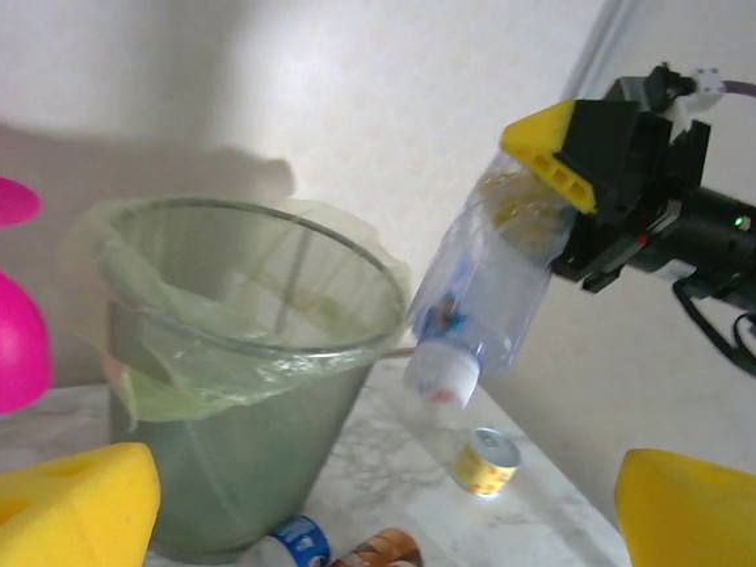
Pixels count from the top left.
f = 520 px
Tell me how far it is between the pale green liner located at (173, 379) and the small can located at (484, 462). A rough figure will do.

453 millimeters

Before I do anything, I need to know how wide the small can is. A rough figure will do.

73 millimeters

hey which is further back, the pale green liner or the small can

the small can

